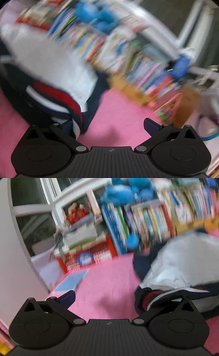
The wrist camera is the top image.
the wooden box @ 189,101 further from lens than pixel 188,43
no

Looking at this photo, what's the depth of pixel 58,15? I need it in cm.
around 43.2 cm

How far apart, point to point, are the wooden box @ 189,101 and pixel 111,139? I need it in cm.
around 52.0 cm

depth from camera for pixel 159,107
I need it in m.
around 0.526 m

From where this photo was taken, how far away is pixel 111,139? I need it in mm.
around 245 mm

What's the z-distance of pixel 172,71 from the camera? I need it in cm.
around 63.1 cm

